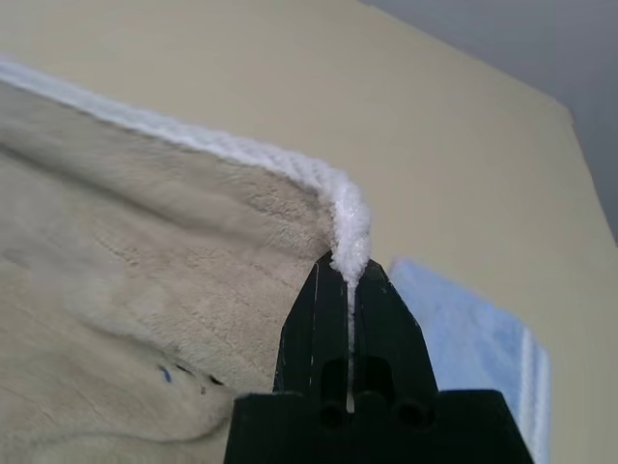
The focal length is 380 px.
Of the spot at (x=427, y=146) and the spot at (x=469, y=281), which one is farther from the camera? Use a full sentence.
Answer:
From the camera's viewpoint, the farther of the spot at (x=469, y=281) and the spot at (x=427, y=146) is the spot at (x=427, y=146).
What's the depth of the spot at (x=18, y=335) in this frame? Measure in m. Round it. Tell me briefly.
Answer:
The spot at (x=18, y=335) sits 0.19 m from the camera.
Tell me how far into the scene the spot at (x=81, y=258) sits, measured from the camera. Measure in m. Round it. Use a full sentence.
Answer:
The image puts the spot at (x=81, y=258) at a depth of 0.21 m.
